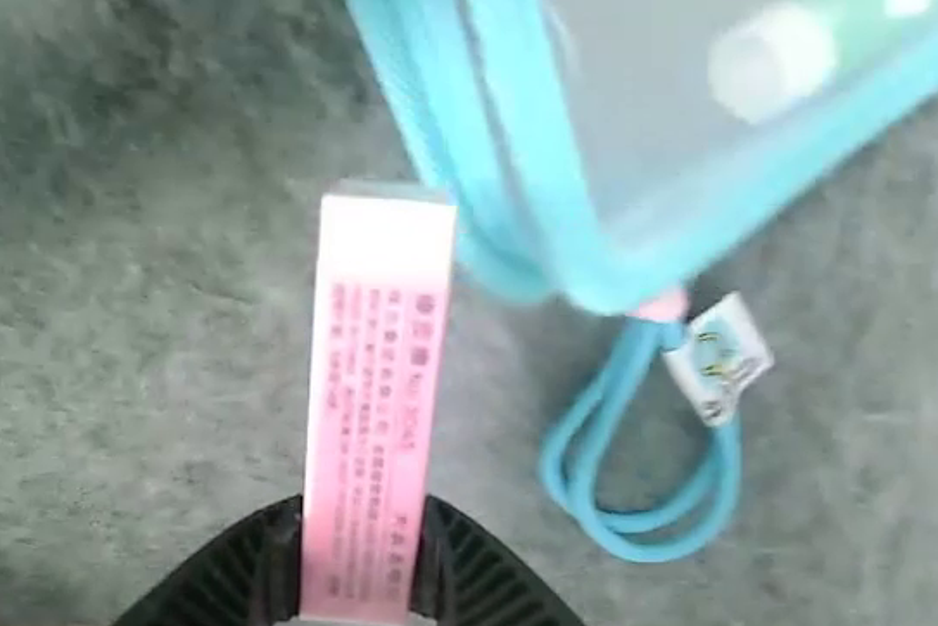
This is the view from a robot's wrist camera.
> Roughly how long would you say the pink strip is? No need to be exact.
3 inches.
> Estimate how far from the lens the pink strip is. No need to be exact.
4 inches.
